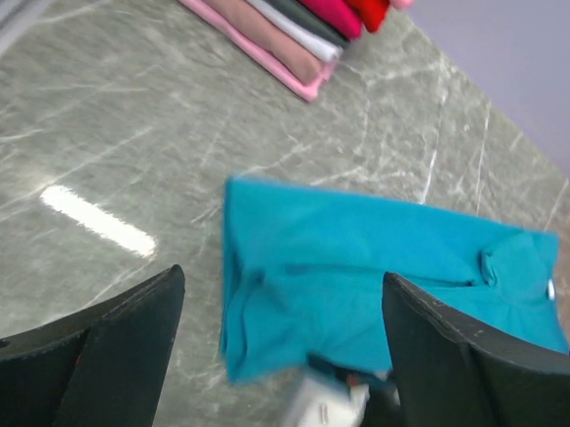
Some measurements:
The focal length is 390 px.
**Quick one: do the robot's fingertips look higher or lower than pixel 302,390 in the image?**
In the image, the robot's fingertips appear higher than pixel 302,390.

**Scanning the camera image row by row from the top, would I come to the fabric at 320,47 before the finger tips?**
Yes.

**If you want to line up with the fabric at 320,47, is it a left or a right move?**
Right!

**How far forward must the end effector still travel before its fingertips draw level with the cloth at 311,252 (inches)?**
Around 6.9 in to go.

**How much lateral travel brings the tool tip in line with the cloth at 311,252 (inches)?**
0.7 in to the right to line up with the cloth at 311,252.

